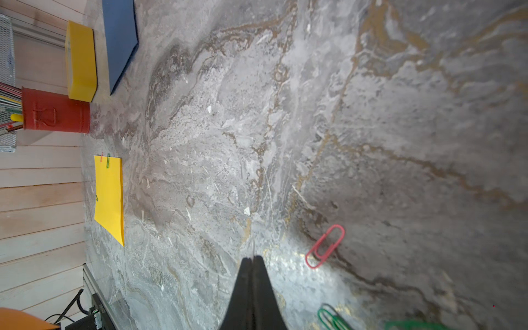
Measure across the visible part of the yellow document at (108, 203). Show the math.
Physical size ≈ 14.9 cm
Opposite edges: (107, 157), (109, 232)
Size in the image = √((109 − 107)² + (232 − 157)²) = 75 px
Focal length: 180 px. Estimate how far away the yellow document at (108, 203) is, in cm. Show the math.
Depth = focal length × physical size ÷ size in the image = 180 × 14.9 ÷ 75 = 35.8 cm
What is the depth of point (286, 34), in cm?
11.0
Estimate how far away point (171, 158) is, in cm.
20.9
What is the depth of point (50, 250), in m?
0.59
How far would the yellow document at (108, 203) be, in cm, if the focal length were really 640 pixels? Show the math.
Depth = focal length × physical size ÷ size in the image = 640 × 14.9 ÷ 75 = 127.1 cm
